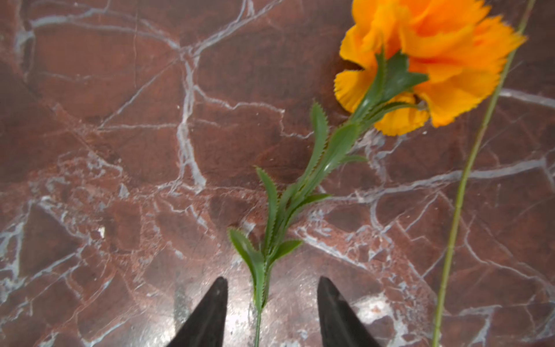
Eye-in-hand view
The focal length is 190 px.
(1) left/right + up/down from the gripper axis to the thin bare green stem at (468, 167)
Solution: Right 12.9 centimeters, then up 3.4 centimeters
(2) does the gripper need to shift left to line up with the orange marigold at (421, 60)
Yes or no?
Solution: No
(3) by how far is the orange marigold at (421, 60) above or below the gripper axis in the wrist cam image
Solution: Up 9.1 centimeters
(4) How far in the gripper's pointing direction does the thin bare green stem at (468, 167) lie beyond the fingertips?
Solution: About 5.5 centimeters
